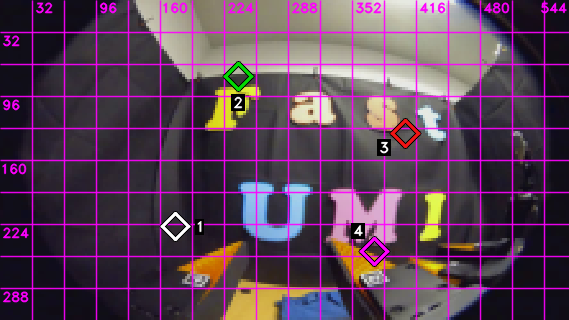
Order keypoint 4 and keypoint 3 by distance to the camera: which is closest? keypoint 4
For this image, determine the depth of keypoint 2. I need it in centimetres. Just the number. 99
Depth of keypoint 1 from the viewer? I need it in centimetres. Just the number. 71
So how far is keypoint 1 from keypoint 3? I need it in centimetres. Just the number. 132
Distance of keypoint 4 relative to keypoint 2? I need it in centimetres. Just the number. 134
